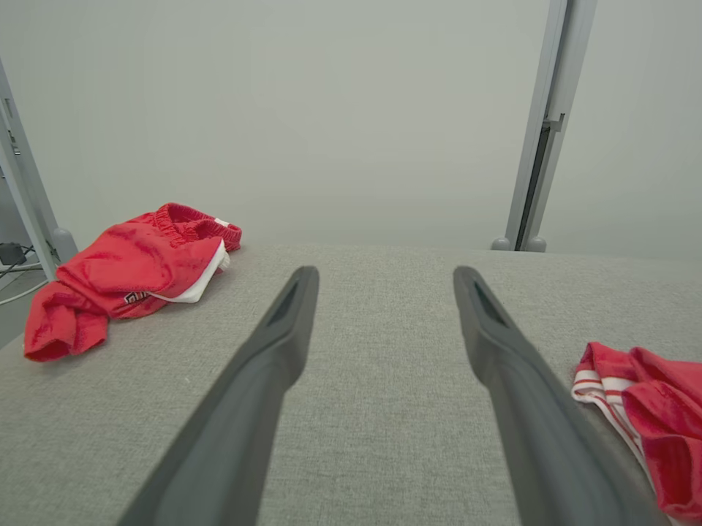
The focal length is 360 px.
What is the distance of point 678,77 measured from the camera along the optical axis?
0.558 m

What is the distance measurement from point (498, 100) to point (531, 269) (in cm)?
39.5

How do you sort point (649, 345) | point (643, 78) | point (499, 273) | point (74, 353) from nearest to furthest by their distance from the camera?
point (649, 345) → point (74, 353) → point (499, 273) → point (643, 78)

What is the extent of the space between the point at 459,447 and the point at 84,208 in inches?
37.07

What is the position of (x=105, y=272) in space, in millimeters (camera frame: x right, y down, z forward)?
(-221, 9, 343)

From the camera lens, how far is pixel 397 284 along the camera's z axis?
0.369 metres

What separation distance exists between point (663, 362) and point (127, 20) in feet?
2.900

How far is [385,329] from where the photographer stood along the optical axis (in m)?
0.302

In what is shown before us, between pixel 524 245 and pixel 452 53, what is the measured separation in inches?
17.37

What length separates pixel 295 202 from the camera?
0.776 meters

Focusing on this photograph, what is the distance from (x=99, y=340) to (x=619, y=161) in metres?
0.864

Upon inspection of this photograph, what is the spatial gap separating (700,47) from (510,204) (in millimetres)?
436

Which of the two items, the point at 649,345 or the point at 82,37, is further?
the point at 82,37

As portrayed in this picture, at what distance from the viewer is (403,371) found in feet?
0.853

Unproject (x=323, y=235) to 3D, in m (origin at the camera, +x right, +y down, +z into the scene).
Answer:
(-0.062, -0.061, 0.808)

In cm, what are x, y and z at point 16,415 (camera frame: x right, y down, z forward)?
(-22.4, 10.2, 25.5)

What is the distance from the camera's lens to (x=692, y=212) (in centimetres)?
67.3

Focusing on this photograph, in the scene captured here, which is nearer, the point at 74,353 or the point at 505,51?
the point at 74,353

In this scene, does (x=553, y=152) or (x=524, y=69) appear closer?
(x=524, y=69)

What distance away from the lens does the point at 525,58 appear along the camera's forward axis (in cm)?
58.5

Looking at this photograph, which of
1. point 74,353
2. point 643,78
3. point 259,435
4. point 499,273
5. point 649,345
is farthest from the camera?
point 643,78

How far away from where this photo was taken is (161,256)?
1.126 feet

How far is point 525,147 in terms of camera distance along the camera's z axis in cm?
66.2
